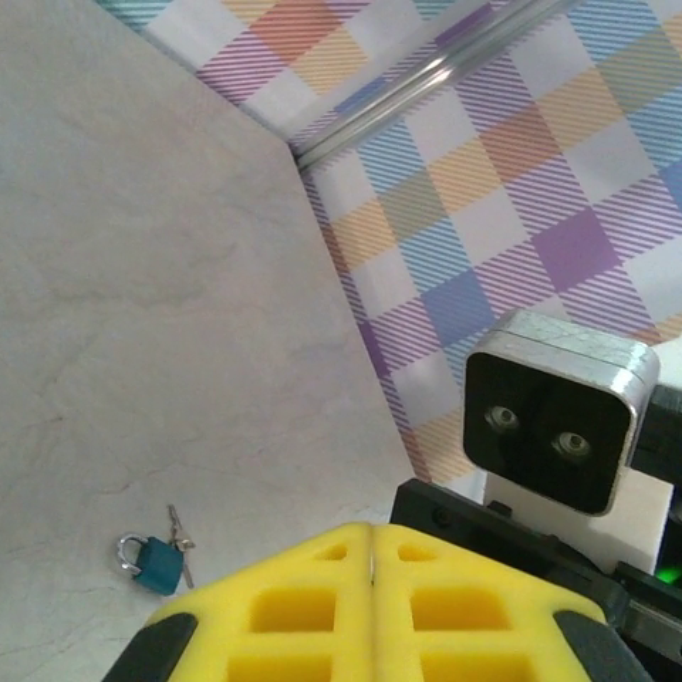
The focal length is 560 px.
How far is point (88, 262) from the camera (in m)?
0.376
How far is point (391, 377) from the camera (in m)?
0.835
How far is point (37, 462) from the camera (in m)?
0.283
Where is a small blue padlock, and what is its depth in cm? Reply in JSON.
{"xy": [155, 569], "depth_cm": 30.3}
